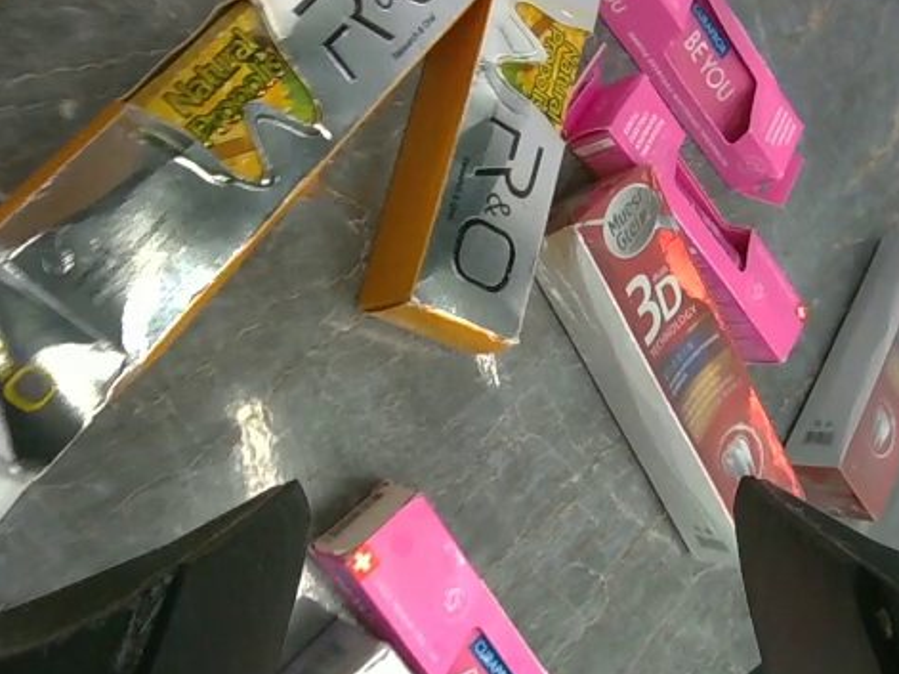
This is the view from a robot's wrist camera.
Turn this picture through a half turn: is the box at column 850, row 438 then on the left or right of it?
=> Left
With sorted(objs, key=lambda o: -o.x), would the box at column 850, row 438 appear before or after a detection at the image's centre column?
=> Before
